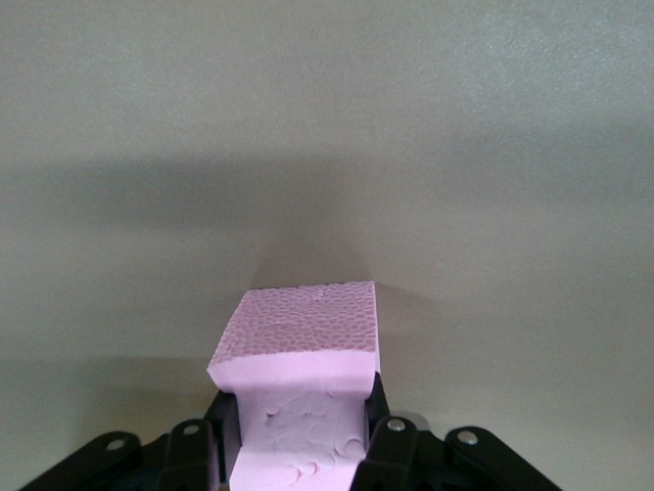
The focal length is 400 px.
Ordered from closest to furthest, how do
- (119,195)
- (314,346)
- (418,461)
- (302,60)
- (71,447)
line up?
(418,461), (314,346), (302,60), (119,195), (71,447)

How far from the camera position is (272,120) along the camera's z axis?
16.5cm

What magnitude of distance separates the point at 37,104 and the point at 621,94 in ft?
0.79

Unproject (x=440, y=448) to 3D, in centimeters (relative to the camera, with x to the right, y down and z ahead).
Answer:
(3.2, 5.7, 11.1)

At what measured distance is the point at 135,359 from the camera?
205 mm

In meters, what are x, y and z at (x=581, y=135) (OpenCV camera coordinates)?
(0.101, -0.045, 0.156)

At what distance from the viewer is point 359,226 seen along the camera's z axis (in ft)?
0.57

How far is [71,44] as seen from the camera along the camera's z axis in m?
0.16

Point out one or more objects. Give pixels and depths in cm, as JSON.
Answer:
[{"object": "pink block", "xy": [307, 338], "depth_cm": 13.7}]

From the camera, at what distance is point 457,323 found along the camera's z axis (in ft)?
0.60

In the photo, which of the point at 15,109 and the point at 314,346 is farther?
the point at 15,109

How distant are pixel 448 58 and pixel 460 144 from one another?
3.3cm

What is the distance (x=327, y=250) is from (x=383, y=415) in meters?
0.08

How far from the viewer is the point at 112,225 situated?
18.4cm

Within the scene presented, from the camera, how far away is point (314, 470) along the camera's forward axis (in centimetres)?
13.8

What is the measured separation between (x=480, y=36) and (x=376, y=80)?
0.04 metres

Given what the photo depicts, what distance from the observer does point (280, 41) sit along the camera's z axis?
0.16 meters

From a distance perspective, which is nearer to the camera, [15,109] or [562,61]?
[562,61]
